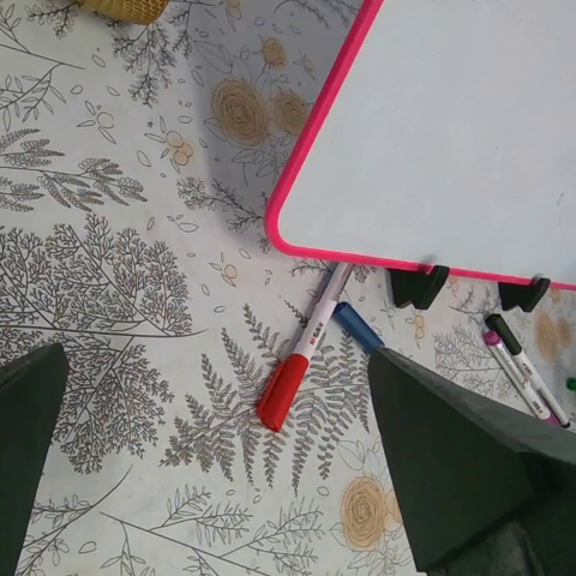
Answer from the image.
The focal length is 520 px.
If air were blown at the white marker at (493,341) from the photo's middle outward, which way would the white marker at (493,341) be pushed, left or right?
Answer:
Right.
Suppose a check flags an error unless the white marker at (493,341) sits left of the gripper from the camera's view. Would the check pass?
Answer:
No.
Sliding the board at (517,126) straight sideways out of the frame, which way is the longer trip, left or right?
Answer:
Left.
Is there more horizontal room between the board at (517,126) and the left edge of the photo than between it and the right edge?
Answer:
Yes.
